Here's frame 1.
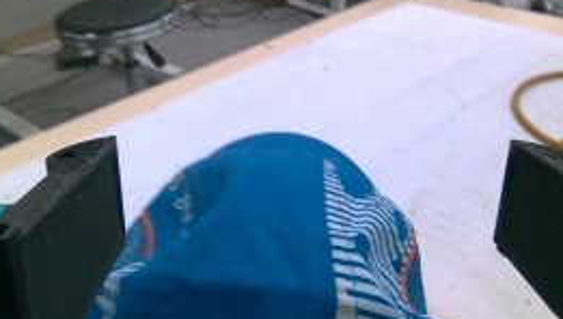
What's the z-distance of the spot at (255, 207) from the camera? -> 13.8 centimetres from the camera.
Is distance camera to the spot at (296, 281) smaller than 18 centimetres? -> yes
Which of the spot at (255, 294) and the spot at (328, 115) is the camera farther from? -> The spot at (328, 115) is further.
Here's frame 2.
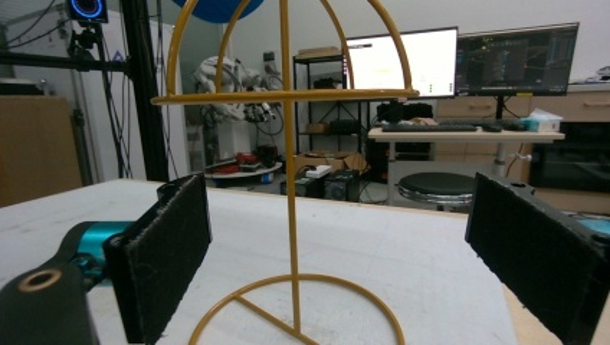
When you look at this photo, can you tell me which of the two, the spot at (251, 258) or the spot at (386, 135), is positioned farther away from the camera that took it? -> The more distant is the spot at (386, 135).
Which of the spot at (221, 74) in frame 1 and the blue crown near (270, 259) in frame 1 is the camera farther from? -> The spot at (221, 74) in frame 1 is further.
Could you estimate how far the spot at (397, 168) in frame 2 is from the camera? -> Somewhere near 186.5 centimetres.
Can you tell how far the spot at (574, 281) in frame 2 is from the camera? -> About 6.3 centimetres.
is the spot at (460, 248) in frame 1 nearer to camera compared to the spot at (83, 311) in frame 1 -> no
